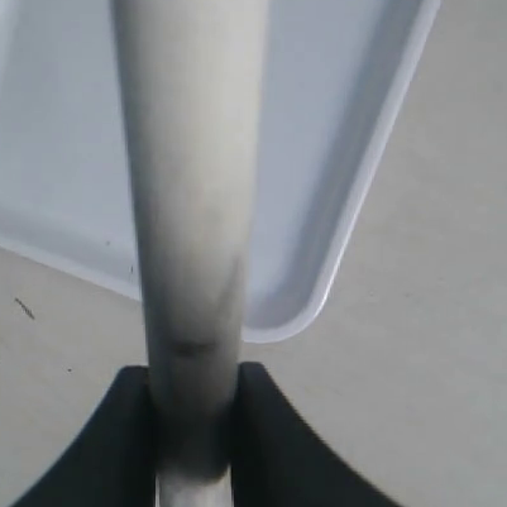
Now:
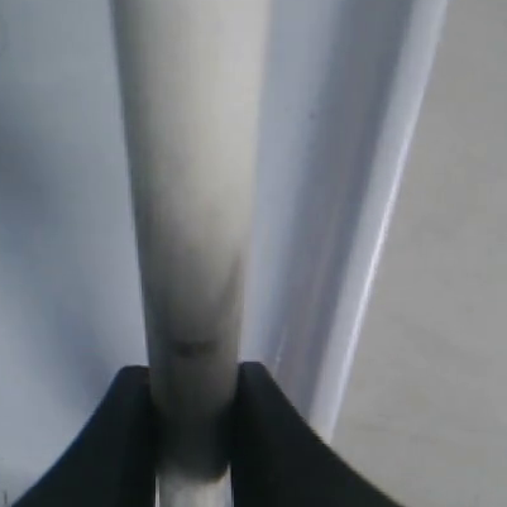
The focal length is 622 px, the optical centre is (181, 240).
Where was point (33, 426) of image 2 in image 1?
hidden
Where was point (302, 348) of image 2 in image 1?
[346, 174]
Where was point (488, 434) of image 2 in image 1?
[453, 238]
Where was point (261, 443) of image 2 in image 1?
on the gripper
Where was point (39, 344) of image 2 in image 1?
hidden
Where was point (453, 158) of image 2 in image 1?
[446, 63]
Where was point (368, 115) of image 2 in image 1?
[402, 33]
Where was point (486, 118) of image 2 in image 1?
[466, 41]
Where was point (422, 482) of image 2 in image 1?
[409, 271]
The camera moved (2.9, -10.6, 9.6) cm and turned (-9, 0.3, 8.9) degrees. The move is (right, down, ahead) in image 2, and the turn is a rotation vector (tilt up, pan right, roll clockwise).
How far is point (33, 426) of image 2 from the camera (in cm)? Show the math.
In image 1: hidden, so can't triangulate
Estimated depth ~ 18.8 cm
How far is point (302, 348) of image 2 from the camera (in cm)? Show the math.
In image 1: (346, 174)
Lens distortion: small
Corrected for the turn = (346, 174) rotated by (9, -0.3, -8.9) degrees = (328, 48)
Shift in y = 48 - 348 = -300 px
Pixels from centre = 48 - 240 = -192 px
Depth = (focal length * move down - pixels from centre * move ahead) / shift = (622 * (-10.6) - (-192) * 9.6) / (-300) = (-6593.2 - (-1843.2)) / (-300) = -4750 / (-300) = 15.8 cm
